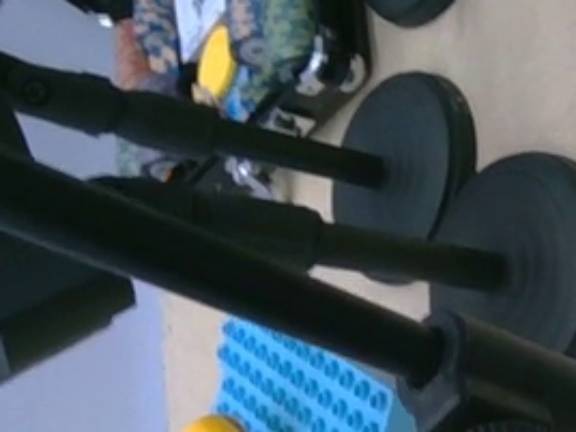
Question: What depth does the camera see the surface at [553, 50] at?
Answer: 0.408m

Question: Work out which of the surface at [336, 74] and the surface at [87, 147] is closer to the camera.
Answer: the surface at [336, 74]

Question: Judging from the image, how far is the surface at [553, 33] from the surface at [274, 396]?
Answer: 0.258m

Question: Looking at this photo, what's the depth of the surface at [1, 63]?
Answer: 0.395m

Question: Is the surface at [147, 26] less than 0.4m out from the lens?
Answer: no

